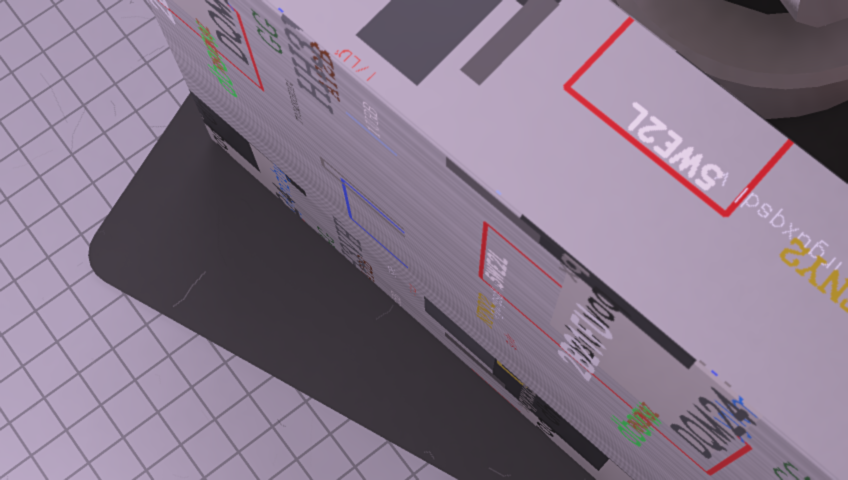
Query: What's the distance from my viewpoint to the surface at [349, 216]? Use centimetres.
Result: 40.6 cm
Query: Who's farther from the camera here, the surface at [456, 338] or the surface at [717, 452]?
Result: the surface at [456, 338]
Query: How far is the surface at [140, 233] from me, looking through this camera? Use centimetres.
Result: 47.3 cm
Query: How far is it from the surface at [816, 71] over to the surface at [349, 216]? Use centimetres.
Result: 18.3 cm
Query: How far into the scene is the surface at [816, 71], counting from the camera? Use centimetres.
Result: 45.2 cm
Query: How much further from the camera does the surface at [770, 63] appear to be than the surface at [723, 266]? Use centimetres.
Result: 18.4 cm
